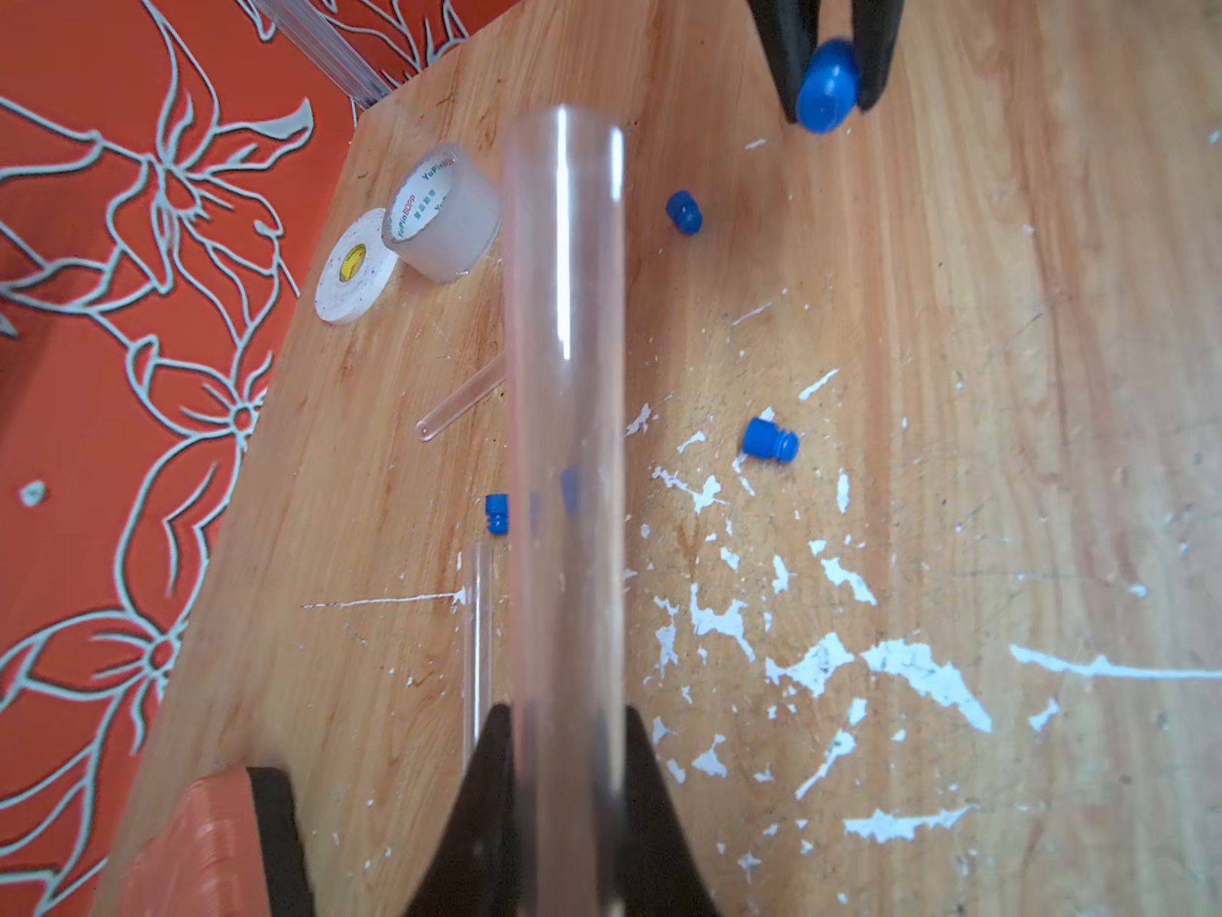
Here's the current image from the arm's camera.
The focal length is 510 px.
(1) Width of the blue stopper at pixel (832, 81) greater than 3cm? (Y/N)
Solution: N
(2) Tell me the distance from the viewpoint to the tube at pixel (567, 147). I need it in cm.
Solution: 6.4cm
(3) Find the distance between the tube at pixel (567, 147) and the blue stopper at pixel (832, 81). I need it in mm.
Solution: 103mm
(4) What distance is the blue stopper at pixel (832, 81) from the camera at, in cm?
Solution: 12.8cm
